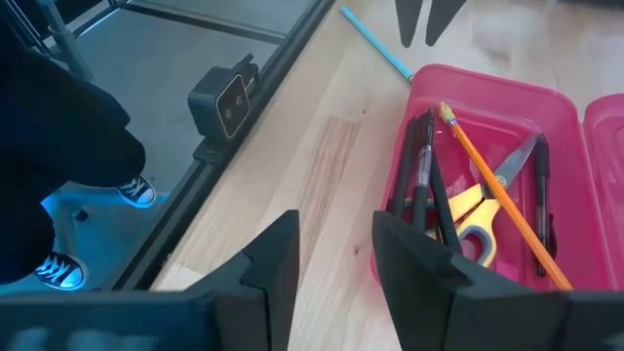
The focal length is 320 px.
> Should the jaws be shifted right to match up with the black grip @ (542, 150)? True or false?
True
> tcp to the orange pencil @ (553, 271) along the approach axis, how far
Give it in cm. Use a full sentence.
The orange pencil @ (553, 271) lies ahead of the gripper tips, along the gripper axis, by 7.7 cm.
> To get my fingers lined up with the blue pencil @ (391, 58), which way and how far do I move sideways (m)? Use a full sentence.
The side offset from the fingertips to the blue pencil @ (391, 58) works out to 0.082 m to the right.
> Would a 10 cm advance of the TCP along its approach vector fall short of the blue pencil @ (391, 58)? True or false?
True
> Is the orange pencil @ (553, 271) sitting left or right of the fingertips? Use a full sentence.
Relative to my fingers, the orange pencil @ (553, 271) is on my right.
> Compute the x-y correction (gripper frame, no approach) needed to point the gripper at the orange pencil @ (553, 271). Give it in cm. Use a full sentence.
To center the orange pencil @ (553, 271) on the tool axis, the gripper moves 14.9 cm to the right and 7.6 cm down.
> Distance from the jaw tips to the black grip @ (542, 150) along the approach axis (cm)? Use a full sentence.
Along where the gripper points, the separation between its tips and the black grip @ (542, 150) is 17.0 cm.
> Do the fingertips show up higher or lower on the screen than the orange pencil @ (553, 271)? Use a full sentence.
In the photo, the fingertips appear higher than the orange pencil @ (553, 271).
